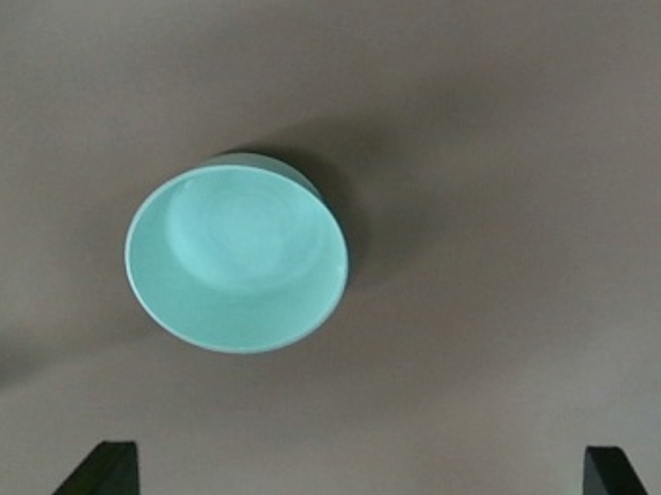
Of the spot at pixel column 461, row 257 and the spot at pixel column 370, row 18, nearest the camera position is the spot at pixel column 370, row 18.
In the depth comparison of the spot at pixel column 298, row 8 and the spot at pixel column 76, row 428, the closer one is the spot at pixel column 298, row 8.
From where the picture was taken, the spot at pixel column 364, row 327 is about 20 in away.
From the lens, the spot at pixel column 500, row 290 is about 19 in away.
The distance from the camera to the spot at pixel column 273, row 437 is 22 in.
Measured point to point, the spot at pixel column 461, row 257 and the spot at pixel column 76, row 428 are 11 in apart.
